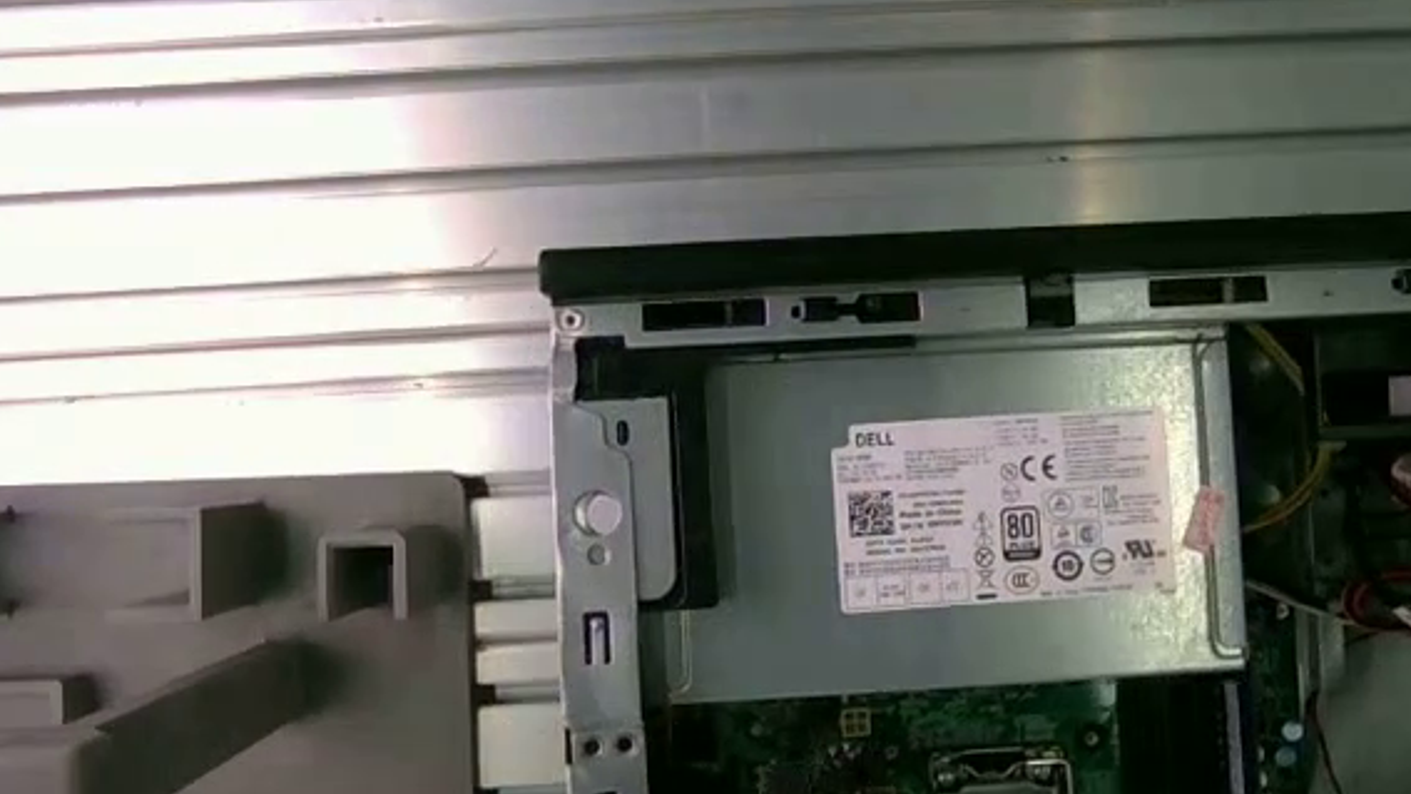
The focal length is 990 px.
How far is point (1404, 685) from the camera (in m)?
0.38
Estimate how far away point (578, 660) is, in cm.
20.8
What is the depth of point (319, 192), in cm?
37.9
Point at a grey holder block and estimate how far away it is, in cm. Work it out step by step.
Pixel: (235, 541)
Edge pixels: (197, 506), (197, 618)
Span in the image = 618 - 506 = 112 px
Real span ≈ 3.8 cm
Distance from the camera = focal length * real span / span in the image = 990 * 3.8 / 112 = 33.6 cm
